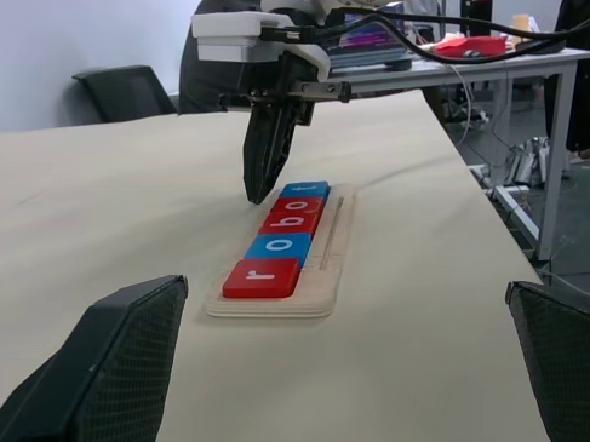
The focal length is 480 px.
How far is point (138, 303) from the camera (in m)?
0.08
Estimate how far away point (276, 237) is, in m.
0.29
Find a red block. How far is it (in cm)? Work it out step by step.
Pixel: (256, 277)
Endpoints: (228, 279), (297, 279)
Apparent size = 297 - 228 = 69 px
Actual size ≈ 3.6 cm
Depth = focal length * actual size / apparent size = 480 * 3.6 / 69 = 25.0 cm
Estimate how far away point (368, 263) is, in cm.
27.0
